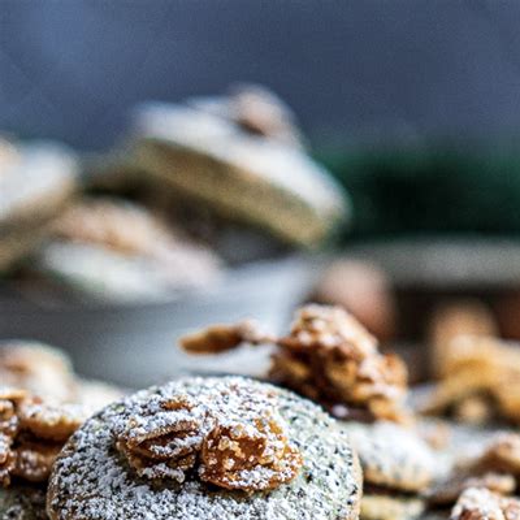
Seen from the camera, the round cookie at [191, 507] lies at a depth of 0.260 metres.
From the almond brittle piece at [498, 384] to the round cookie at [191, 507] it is 0.128 metres.
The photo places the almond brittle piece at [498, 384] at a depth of 0.372 metres.
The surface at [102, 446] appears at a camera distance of 0.270 metres.
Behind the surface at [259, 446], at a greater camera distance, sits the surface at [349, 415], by 0.040 metres.
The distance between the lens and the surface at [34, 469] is 0.281 metres.
